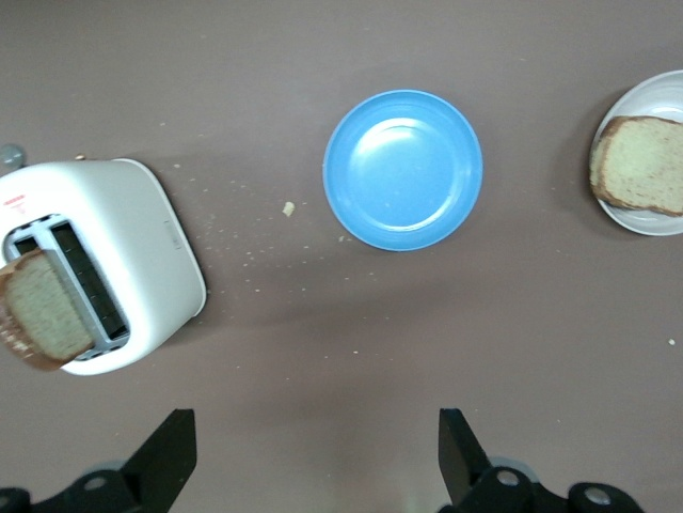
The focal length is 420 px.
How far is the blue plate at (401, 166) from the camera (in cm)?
52.0
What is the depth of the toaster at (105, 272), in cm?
41.6
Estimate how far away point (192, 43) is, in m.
0.509
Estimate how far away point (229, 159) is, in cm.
54.1
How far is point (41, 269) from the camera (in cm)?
40.1
